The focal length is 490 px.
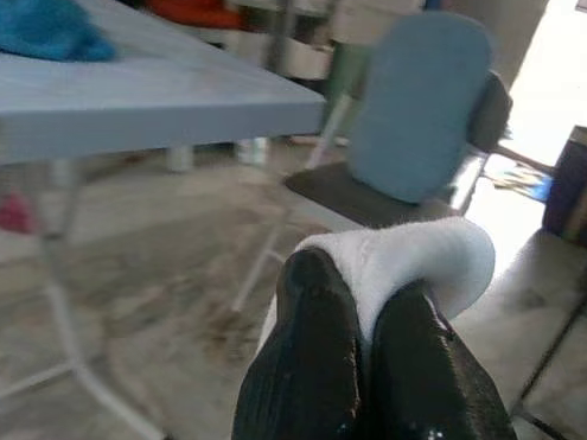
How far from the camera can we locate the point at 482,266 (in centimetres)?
8.7

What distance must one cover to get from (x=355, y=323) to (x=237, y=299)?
1.242 meters

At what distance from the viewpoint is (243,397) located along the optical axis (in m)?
0.064

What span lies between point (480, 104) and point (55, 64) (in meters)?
0.899

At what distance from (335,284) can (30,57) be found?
52.8 cm

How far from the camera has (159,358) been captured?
3.501 feet

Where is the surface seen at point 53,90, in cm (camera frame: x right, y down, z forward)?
(-21.2, -11.4, 44.2)

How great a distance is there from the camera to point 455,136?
1.072 metres

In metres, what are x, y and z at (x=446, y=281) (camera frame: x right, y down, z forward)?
(0.027, 0.011, 0.082)

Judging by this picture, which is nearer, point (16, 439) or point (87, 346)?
point (16, 439)

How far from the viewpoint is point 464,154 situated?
3.551 feet

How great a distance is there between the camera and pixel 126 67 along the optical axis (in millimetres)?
546

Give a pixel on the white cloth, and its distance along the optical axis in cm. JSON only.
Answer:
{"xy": [415, 255], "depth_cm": 7.9}

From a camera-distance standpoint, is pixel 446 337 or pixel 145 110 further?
pixel 145 110

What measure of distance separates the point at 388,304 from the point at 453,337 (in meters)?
0.011

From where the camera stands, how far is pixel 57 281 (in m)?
0.877

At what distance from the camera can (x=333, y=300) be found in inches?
2.82

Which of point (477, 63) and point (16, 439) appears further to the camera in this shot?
point (477, 63)
